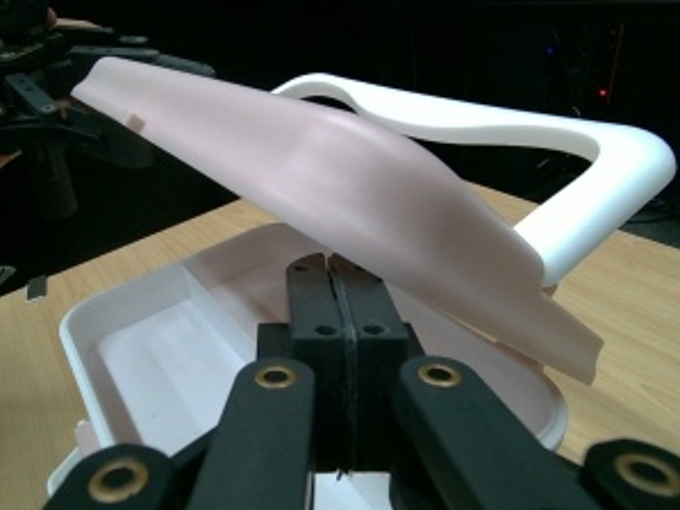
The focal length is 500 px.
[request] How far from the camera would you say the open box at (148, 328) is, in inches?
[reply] 11.3 inches
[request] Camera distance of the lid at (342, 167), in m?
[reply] 0.087 meters
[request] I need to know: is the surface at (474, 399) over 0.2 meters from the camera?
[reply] no
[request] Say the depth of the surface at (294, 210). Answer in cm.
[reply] 9.0 centimeters
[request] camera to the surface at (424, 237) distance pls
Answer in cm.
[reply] 8.9 centimeters
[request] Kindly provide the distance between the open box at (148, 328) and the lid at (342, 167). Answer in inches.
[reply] 9.3 inches
